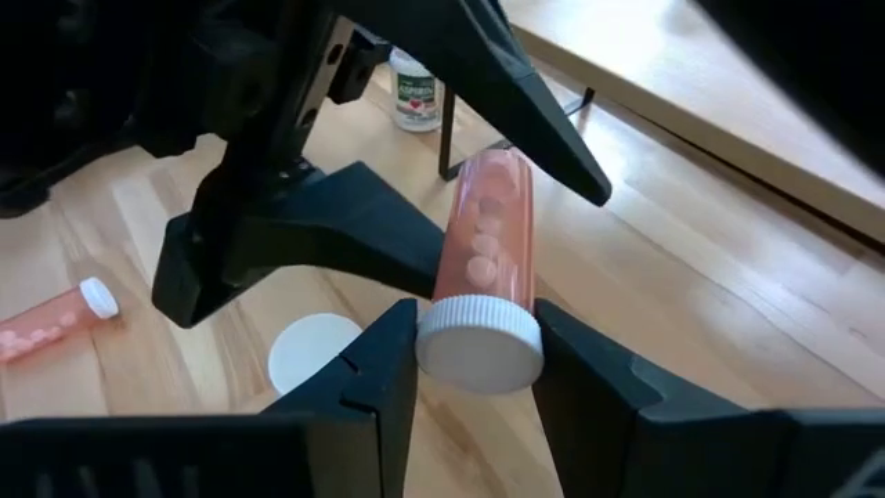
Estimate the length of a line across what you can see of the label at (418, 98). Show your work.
True size ≈ 4.2 cm
Edges: (418, 76), (418, 123)
Apparent size = 123 - 76 = 47 px
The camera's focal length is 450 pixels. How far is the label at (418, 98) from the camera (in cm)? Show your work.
Distance = focal length * true size / apparent size = 450 * 4.2 / 47 = 40.2 cm
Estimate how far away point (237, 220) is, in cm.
11.9
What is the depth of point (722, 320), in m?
0.293
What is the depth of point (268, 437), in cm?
3.4
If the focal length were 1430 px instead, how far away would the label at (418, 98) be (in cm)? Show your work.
Distance = focal length * true size / apparent size = 1430 * 4.2 / 47 = 127.8 cm
